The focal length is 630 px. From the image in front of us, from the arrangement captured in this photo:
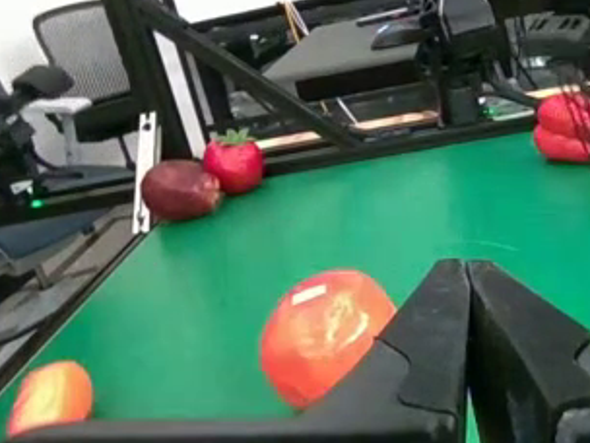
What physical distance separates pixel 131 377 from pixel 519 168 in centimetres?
40.8

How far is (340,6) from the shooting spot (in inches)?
130.10

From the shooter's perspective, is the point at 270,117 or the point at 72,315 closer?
the point at 72,315

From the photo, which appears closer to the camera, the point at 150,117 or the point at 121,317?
the point at 121,317

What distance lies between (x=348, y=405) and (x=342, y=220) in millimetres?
557

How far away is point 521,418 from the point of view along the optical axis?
0.233 ft

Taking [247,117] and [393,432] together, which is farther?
[247,117]

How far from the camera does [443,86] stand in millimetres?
728

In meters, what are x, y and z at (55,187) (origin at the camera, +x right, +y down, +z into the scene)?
(-0.280, -0.042, 0.809)

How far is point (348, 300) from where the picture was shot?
341 mm

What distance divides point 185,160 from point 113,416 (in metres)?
0.381

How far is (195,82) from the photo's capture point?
792mm

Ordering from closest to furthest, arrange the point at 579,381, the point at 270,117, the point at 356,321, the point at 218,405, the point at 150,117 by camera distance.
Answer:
the point at 579,381 → the point at 356,321 → the point at 218,405 → the point at 150,117 → the point at 270,117

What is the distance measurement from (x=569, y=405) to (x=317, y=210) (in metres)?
0.603

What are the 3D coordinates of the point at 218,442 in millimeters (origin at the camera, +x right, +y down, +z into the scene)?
(-4, 12, 37)

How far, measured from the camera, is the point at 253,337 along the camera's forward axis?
1.530 feet

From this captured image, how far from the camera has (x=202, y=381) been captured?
433 millimetres

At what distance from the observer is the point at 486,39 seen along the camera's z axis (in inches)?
26.58

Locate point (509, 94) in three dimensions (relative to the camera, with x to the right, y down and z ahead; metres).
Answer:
(0.263, -0.156, 0.740)

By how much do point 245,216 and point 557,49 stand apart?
1.201ft

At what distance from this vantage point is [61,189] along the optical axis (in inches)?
31.65

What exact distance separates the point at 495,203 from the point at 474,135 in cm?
19.5

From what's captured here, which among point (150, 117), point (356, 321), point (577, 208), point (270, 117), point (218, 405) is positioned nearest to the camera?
point (356, 321)
